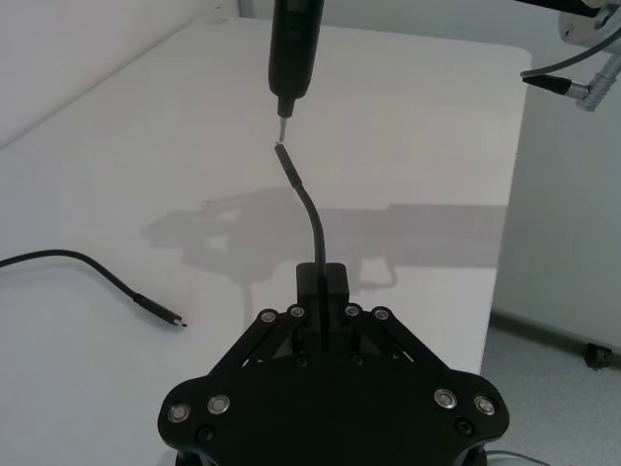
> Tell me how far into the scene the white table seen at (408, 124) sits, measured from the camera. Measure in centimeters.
The white table seen at (408, 124) sits about 43.4 cm away.
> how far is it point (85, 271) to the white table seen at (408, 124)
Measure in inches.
It comes to 13.7 in.
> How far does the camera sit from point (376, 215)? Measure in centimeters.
33.2 cm from the camera.
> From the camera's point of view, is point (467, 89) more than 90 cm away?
Nope
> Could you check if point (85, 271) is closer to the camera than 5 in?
Nope
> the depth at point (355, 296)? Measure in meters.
I'd say 0.272 m.
